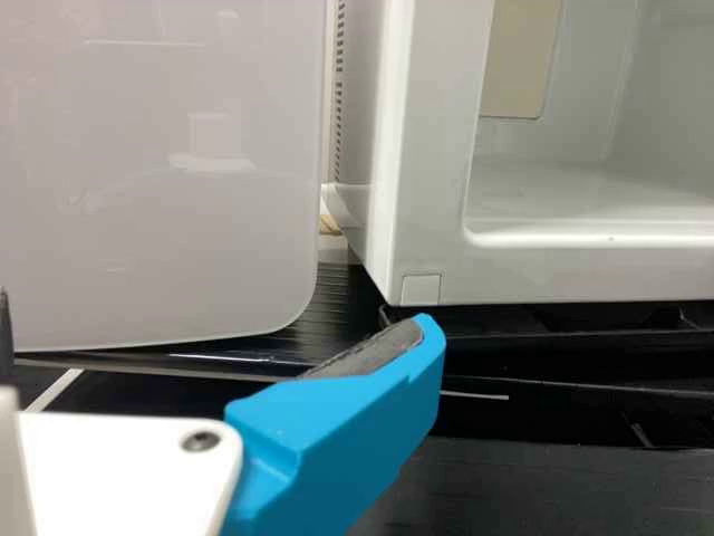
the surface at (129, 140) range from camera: 232 millimeters
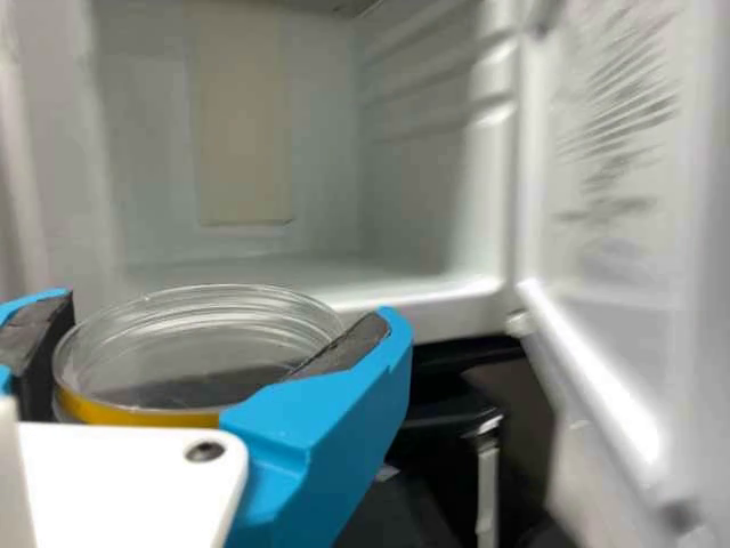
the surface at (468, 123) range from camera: 395 millimeters
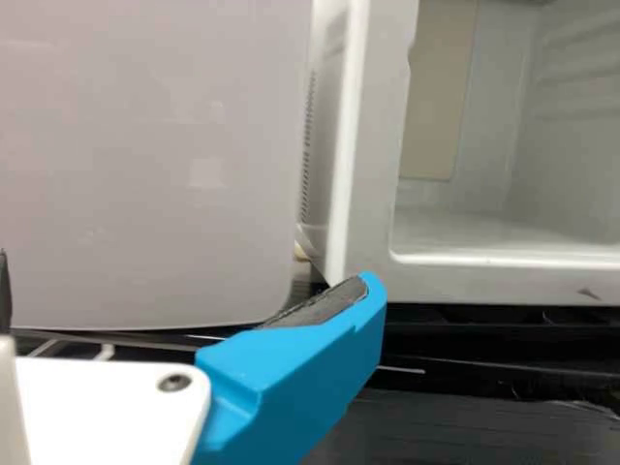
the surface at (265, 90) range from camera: 300 millimeters
